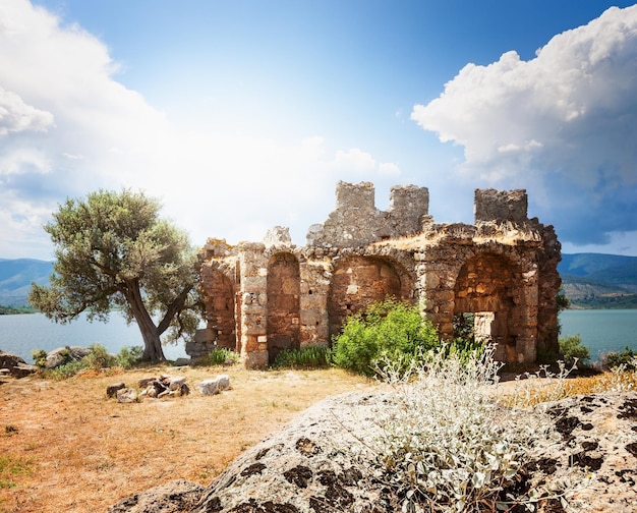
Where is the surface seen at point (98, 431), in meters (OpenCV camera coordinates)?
(-4.33, 3.43, 7.16)

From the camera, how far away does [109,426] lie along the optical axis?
7379 mm

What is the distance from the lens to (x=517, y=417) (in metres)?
2.62

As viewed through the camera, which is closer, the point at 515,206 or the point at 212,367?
the point at 212,367

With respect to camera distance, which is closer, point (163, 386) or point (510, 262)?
point (163, 386)

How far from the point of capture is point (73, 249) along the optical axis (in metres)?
15.2

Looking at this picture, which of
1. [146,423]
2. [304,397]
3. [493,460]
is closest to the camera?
[493,460]

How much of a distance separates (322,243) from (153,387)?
9.50m

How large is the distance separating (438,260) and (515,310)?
4.13m

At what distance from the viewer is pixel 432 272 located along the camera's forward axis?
1266cm

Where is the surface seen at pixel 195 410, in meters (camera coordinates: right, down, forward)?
(-2.80, 3.52, 8.31)

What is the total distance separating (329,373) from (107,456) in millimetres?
6993

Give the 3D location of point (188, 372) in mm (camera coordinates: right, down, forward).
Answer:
(-4527, 4030, 12695)

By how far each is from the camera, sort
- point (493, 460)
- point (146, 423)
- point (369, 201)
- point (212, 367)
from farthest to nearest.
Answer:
1. point (369, 201)
2. point (212, 367)
3. point (146, 423)
4. point (493, 460)

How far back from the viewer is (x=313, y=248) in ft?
47.4

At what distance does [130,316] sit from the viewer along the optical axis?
60.4 feet

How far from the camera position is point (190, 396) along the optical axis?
376 inches

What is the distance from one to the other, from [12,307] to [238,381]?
6790 cm

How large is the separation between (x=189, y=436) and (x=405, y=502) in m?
5.91

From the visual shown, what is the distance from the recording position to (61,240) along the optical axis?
15.9m

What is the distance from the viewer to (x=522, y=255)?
536 inches

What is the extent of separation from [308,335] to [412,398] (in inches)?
426

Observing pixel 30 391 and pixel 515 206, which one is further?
pixel 515 206
